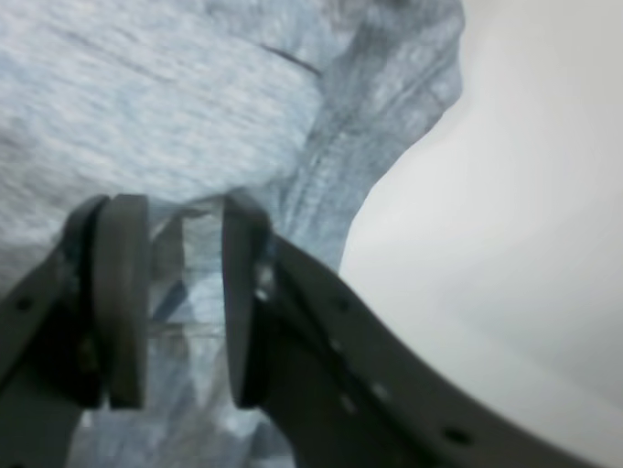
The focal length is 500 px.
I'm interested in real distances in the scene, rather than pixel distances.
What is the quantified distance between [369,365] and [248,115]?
0.083 meters

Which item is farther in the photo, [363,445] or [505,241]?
[505,241]

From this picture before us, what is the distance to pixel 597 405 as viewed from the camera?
26.7cm

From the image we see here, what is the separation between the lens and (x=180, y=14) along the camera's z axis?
0.125 meters

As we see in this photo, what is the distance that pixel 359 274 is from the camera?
19.9 centimetres

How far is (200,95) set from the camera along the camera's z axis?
12.7cm

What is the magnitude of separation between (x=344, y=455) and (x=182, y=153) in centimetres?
8.5

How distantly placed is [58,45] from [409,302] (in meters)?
0.157

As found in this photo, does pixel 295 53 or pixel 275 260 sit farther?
pixel 295 53

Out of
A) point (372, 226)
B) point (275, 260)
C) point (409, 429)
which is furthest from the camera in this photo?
point (372, 226)

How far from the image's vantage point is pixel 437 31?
15.4 centimetres

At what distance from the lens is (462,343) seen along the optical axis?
0.744ft

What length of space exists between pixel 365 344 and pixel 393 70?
0.334 ft

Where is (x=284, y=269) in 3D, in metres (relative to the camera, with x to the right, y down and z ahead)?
(-0.005, 0.006, 0.088)

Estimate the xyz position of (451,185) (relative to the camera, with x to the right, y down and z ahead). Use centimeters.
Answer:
(5.2, -1.8, 20.7)

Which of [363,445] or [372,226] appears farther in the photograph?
[372,226]

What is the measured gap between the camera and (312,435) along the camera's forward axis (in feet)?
0.255

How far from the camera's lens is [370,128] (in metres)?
0.155

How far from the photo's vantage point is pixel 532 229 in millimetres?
227

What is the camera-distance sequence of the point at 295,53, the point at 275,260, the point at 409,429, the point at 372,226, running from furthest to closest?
the point at 372,226
the point at 295,53
the point at 275,260
the point at 409,429

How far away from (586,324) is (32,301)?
0.804 ft

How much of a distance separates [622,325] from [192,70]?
9.20 inches

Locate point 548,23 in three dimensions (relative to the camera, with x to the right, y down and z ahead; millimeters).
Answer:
(85, -77, 208)
